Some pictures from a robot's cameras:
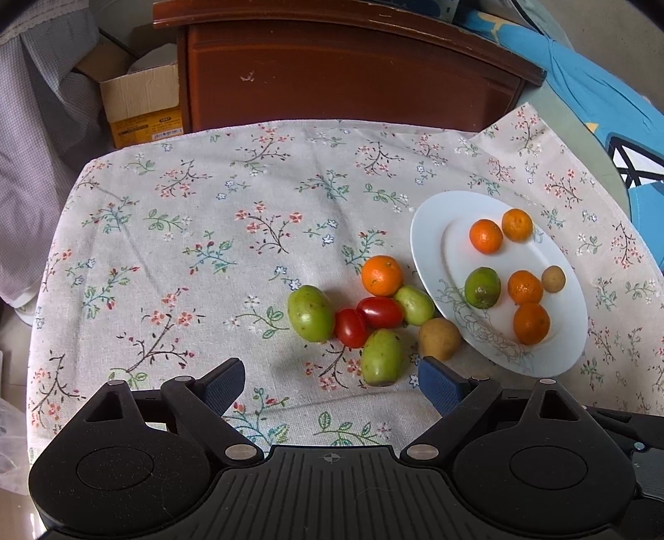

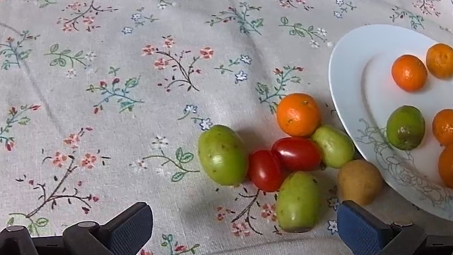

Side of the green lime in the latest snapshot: right.
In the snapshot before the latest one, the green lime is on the right.
